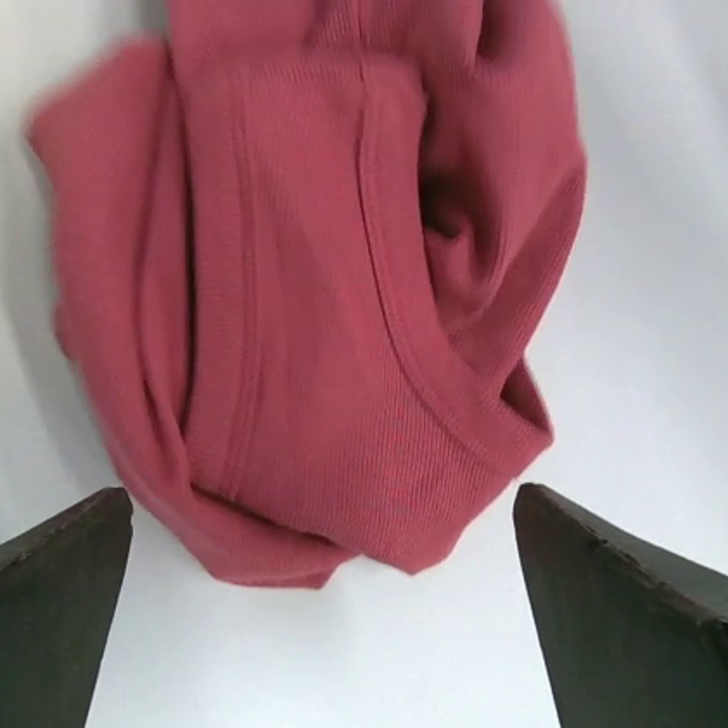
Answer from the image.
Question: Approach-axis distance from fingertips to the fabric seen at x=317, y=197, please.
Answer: Approximately 4.0 in.

